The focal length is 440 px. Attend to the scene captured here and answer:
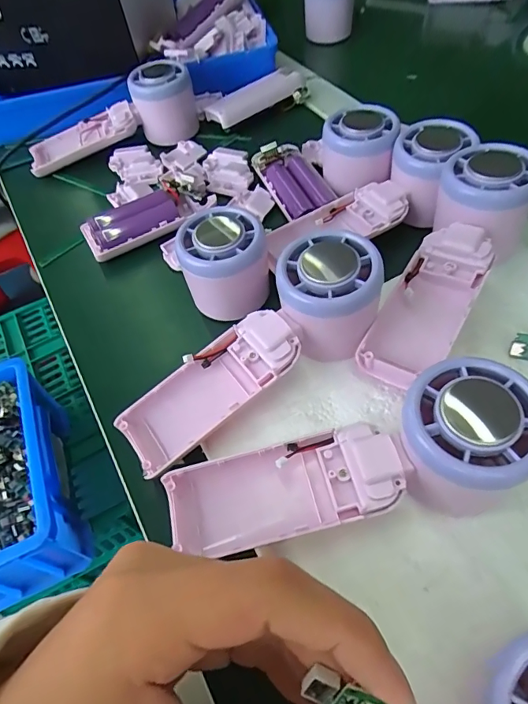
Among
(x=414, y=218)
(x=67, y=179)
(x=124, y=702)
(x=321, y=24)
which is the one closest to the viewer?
(x=124, y=702)

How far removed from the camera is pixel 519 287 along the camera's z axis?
275 mm

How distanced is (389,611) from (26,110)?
1.663 feet

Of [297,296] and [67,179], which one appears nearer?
[297,296]

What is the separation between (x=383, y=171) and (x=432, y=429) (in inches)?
8.58

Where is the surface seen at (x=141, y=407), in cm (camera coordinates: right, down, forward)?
(-6.9, 3.1, 24.9)

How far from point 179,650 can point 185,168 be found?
36.8 cm

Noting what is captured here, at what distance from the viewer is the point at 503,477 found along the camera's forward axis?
16.7cm

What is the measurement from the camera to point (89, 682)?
0.368 feet

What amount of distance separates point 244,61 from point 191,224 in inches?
10.12

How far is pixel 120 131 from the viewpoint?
0.403 meters

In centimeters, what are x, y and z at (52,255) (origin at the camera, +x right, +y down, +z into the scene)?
(-16.9, -7.7, 35.4)

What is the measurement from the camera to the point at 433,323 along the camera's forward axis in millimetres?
257

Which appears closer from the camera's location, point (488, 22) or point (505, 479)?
point (505, 479)

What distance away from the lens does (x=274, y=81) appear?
43.3 cm

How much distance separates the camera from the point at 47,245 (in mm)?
358

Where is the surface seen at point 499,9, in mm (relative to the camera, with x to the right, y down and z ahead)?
(290, -422, 547)

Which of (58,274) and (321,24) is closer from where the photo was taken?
(58,274)

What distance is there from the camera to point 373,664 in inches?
4.61

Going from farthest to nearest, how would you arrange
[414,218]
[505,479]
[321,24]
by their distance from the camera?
[321,24]
[414,218]
[505,479]

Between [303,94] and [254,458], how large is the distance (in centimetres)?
38.6

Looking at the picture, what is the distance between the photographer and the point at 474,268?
25.4cm

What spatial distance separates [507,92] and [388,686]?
70.4 centimetres
